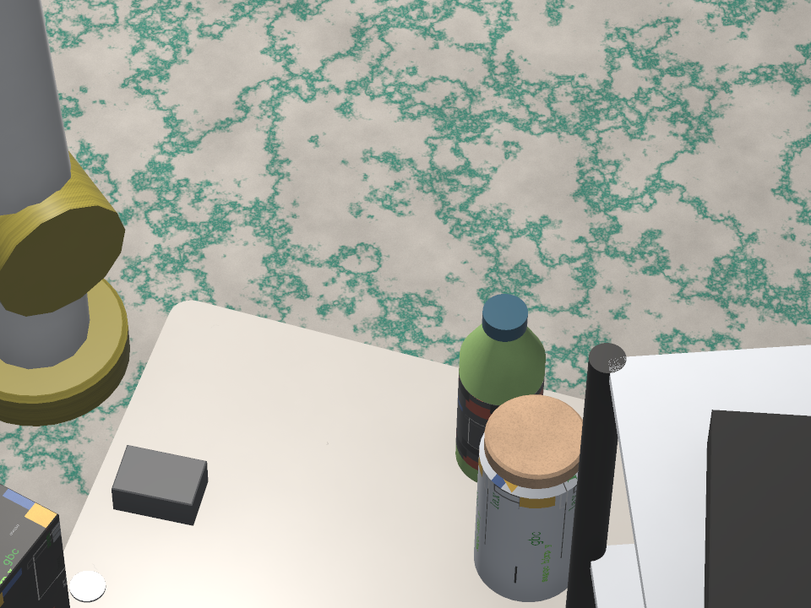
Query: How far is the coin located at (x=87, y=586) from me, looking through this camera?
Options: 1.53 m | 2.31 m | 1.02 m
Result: 2.31 m
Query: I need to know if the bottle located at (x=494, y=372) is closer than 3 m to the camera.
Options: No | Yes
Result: Yes
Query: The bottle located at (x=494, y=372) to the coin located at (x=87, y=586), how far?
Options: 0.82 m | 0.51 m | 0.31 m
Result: 0.31 m
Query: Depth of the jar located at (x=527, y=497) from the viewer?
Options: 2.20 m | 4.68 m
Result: 2.20 m
